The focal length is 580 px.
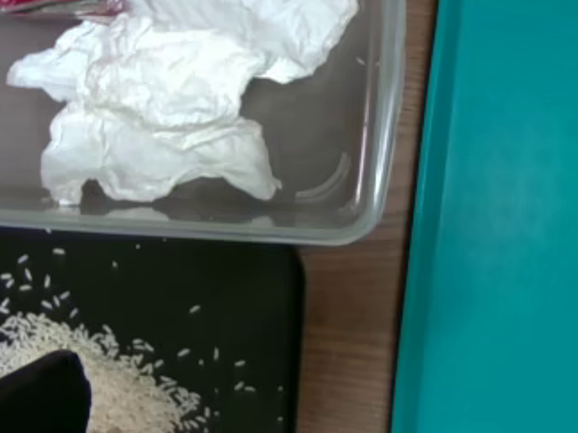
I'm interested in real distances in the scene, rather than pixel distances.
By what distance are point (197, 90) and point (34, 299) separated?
167mm

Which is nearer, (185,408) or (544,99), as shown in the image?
(544,99)

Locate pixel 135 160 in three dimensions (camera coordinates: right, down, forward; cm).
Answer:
(-8.4, -3.2, 33.7)

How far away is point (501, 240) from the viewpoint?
0.336m

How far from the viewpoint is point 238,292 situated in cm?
35.8

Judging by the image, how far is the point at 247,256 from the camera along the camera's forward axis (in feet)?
1.170

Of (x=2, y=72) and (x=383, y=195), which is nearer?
(x=383, y=195)

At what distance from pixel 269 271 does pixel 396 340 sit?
0.087m

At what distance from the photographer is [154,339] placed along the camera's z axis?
0.365 meters

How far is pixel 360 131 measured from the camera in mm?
344

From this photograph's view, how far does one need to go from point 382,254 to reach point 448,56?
4.94 inches

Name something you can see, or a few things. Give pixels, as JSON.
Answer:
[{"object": "clear tub", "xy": [389, 68]}]

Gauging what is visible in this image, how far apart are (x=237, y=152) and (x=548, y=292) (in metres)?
0.200

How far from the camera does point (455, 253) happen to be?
0.340m

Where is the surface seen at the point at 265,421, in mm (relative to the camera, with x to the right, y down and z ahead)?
(-12, 121, 358)

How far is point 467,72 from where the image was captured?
0.336 meters

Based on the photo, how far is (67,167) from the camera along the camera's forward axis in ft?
1.138
